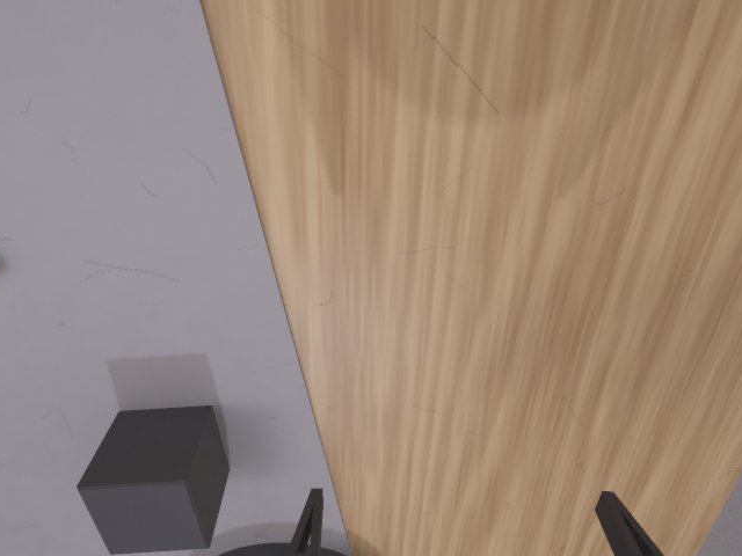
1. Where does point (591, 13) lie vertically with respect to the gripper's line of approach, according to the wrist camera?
Up: 10.2 centimetres.
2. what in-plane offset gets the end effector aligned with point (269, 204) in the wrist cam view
Left: 5.4 centimetres and up: 4.7 centimetres.
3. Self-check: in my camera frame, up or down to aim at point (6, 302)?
Up.
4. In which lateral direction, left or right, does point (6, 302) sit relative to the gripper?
Left.
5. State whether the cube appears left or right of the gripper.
Left.
